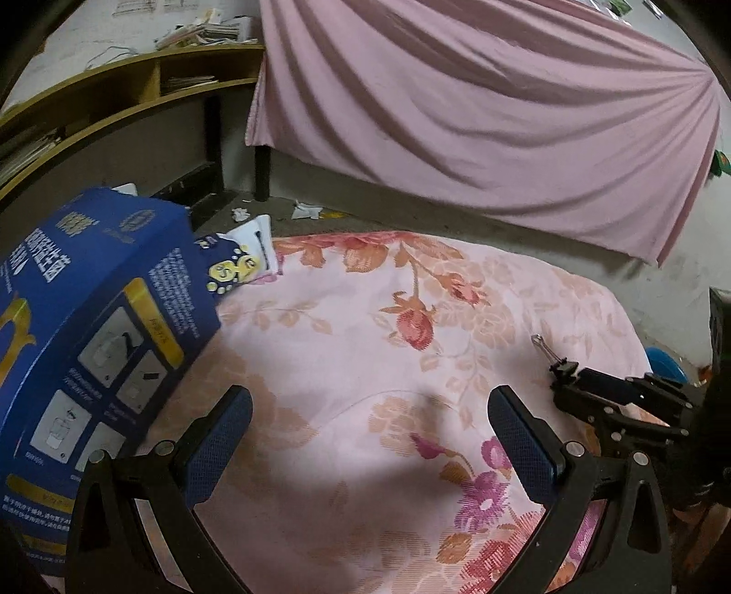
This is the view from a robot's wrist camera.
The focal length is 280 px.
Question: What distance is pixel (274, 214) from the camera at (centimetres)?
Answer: 105.7 cm

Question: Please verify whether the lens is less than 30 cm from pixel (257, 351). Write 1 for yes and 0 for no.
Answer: 1

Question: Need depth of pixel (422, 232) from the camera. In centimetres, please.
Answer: 110.7 cm

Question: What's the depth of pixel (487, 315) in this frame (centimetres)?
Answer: 19.5 cm

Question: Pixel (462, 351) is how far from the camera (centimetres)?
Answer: 16.4 cm

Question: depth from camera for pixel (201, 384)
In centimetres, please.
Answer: 11.2 cm

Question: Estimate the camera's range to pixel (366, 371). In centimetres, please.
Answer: 13.5 cm

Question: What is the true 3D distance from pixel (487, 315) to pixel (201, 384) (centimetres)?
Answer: 18.9 cm

